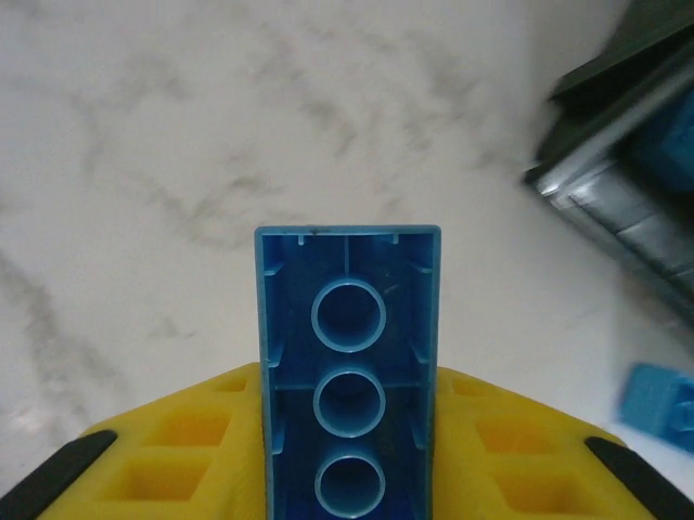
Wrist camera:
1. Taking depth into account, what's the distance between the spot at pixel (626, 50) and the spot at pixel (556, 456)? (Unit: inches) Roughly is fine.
approx 6in
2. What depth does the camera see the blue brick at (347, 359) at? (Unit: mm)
85mm, roughly.
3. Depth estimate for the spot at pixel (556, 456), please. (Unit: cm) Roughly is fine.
Around 6cm.
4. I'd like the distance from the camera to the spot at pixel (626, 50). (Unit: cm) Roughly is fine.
Maybe 16cm.
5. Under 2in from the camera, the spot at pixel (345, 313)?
No
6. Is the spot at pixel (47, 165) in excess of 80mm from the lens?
Yes
